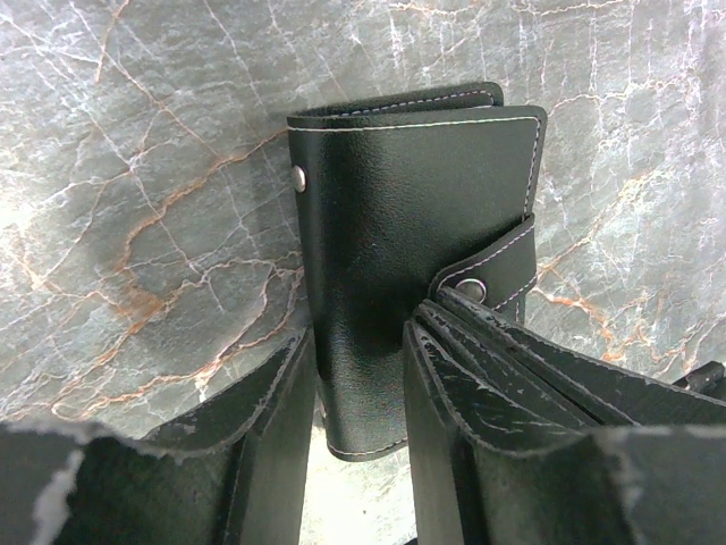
What's the distance to the black card holder at (407, 217) from the camera position, in cm?
13.6 centimeters.
Say the depth of pixel (386, 516). (in cm)
19.2 centimeters.
How much distance lies between the black card holder at (407, 217) and pixel (480, 31), point to point, in cm?
6.5 centimeters.
does pixel (146, 296) exceed 6 centimeters in distance from the camera
Return a boolean.
True
Tell me the distance between the camera and pixel (107, 301). (in cm)
12.2 centimeters.
Distance of pixel (178, 261) from the lens, in cm?
12.8 centimeters.
15 centimeters: is pixel (604, 309) farther than that from the camera? Return a boolean.
True
Let me check the distance from pixel (386, 516) to pixel (604, 309). (in cm)
13.0 centimeters.
